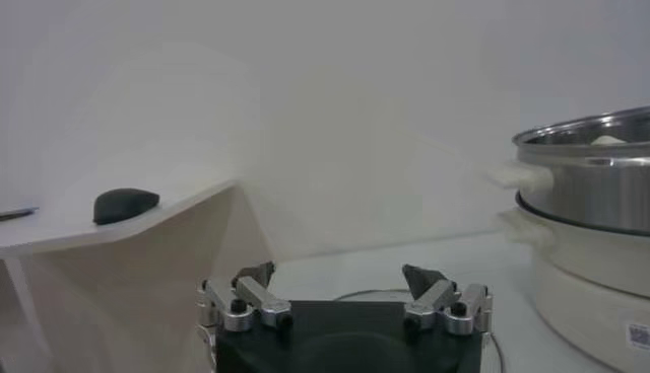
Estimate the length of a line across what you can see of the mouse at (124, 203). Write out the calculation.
Actual size ~ 9.7 cm
Edge pixels: (93, 210), (159, 196)
Size in pixels = sqrt((159 - 93)**2 + (210 - 196)**2) = 67 px
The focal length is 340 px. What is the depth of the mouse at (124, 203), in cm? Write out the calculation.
Distance from the camera = focal length * actual size / size in pixels = 340 * 9.7 / 67 = 49.2 cm
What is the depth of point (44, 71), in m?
0.75
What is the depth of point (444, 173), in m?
0.67
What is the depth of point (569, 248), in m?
0.32
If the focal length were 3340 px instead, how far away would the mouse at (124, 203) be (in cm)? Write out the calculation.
Distance from the camera = focal length * actual size / size in pixels = 3340 * 9.7 / 67 = 483.6 cm
